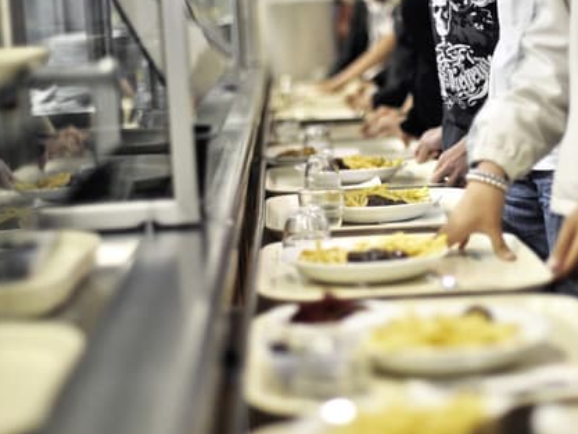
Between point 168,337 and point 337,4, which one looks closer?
point 168,337

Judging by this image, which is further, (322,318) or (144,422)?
(322,318)

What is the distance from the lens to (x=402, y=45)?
592 cm

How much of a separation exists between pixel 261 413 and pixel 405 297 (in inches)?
42.0

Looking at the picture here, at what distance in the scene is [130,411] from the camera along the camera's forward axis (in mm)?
1165

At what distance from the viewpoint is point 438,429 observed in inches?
46.4

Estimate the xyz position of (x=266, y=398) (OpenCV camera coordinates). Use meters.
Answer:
(-0.03, 0.21, 1.38)

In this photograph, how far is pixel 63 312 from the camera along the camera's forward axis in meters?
1.51

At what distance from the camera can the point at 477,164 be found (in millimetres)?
2271

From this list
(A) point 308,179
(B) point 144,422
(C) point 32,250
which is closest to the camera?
(B) point 144,422

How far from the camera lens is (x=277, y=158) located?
155 inches

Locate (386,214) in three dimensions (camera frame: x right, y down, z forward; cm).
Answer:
(22, -1, 272)

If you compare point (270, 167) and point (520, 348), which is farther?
point (270, 167)

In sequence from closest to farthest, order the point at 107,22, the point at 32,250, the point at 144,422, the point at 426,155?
1. the point at 144,422
2. the point at 32,250
3. the point at 107,22
4. the point at 426,155

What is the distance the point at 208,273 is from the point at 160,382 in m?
0.46

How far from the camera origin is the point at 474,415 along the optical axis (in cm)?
120

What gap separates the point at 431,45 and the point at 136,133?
8.34 feet

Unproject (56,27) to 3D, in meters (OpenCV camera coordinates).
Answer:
(-0.39, -0.32, 2.08)

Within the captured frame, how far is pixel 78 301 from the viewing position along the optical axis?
1576mm

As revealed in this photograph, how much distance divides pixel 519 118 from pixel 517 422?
45.1 inches

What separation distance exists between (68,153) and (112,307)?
585mm

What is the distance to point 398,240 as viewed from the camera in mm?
2239

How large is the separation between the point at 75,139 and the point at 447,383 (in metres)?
0.89
